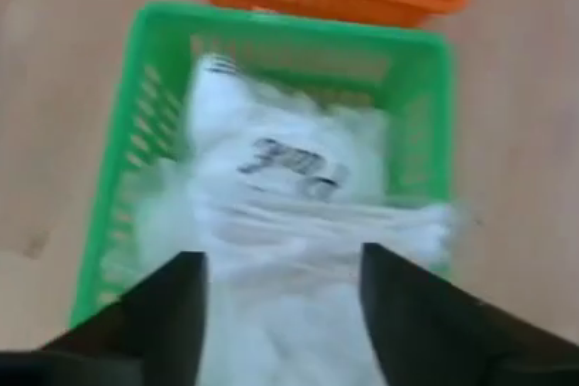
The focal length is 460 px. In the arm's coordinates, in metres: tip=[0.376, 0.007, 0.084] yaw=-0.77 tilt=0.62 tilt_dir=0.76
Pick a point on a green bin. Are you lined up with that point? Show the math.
Green bin: at (122, 162)
Spot straight below the gripper: (271, 270)
Offset right in the image ~ -0.050 m
Offset up in the image ~ 0.038 m
Image right, in the arm's axes = (cos(yaw), sin(yaw)) = (cos(-0.77), sin(-0.77)) = (0.718, -0.696)
Image up, in the arm's axes = (-sin(yaw), cos(yaw)) = (0.696, 0.718)
Move = offset right * image right + offset up * image up = -0.050 * (0.718, -0.696) + 0.038 * (0.696, 0.718) = (-0.009, 0.062) m
New position = tip + move = (0.376, 0.007) + (-0.009, 0.062) = (0.367, 0.069) m
Length of the move = sqrt((-0.009)**2 + 0.062**2) = 0.063 m
Lined up (within 0.02 m)? 0.063 >= 0.02, so no
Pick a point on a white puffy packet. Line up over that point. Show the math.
White puffy packet: at (294, 203)
Spot straight below the gripper: (271, 270)
Offset right in the image ~ 0.007 m
Offset up in the image ~ 0.021 m
Image right, in the arm's axes = (cos(yaw), sin(yaw)) = (cos(-0.77), sin(-0.77)) = (0.718, -0.696)
Image up, in the arm's axes = (-sin(yaw), cos(yaw)) = (0.696, 0.718)
Move = offset right * image right + offset up * image up = 0.007 * (0.718, -0.696) + 0.021 * (0.696, 0.718) = (0.020, 0.010) m
New position = tip + move = (0.376, 0.007) + (0.020, 0.010) = (0.396, 0.017) m
Length of the move = sqrt(0.020**2 + 0.010**2) = 0.022 m
Already lined up (within 0.02 m)? 0.022 >= 0.02, so no
